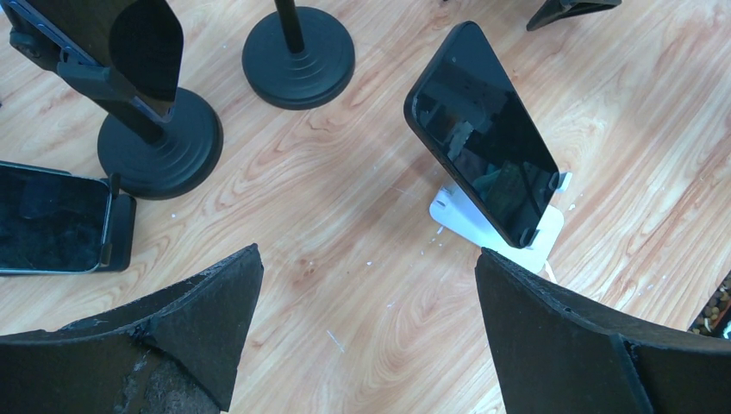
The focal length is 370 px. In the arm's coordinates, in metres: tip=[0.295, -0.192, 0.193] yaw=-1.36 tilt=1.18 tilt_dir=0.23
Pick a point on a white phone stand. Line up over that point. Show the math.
White phone stand: pixel (455, 213)
Spot straight below the gripper: (375, 291)
Offset right in the image: about 0.071 m
Offset up in the image: about 0.070 m
Image right, in the arm's axes = (cos(yaw), sin(yaw)) = (cos(-1.36), sin(-1.36)) = (0.209, -0.978)
Image up, in the arm's axes = (-sin(yaw), cos(yaw)) = (0.978, 0.209)
Move = offset right * image right + offset up * image up = 0.071 * (0.209, -0.978) + 0.070 * (0.978, 0.209) = (0.083, -0.055) m
Target = tip + move = (0.295, -0.192) + (0.083, -0.055) = (0.378, -0.247) m
Length of the move = sqrt(0.083^2 + (-0.055)^2) = 0.100 m
Lined up already (within 0.02 m)? 0.100 >= 0.02, so no
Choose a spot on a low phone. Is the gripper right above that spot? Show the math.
Low phone: pixel (117, 34)
Spot straight below the gripper: (375, 291)
Offset right in the image: about -0.125 m
Offset up in the image: about 0.108 m
Image right, in the arm's axes = (cos(yaw), sin(yaw)) = (cos(-1.36), sin(-1.36)) = (0.209, -0.978)
Image up, in the arm's axes = (-sin(yaw), cos(yaw)) = (0.978, 0.209)
Move = offset right * image right + offset up * image up = -0.125 * (0.209, -0.978) + 0.108 * (0.978, 0.209) = (0.079, 0.145) m
Target = tip + move = (0.295, -0.192) + (0.079, 0.145) = (0.374, -0.047) m
Length of the move = sqrt(0.079^2 + 0.145^2) = 0.165 m
Lined up (within 0.02 m)? 0.165 >= 0.02, so no
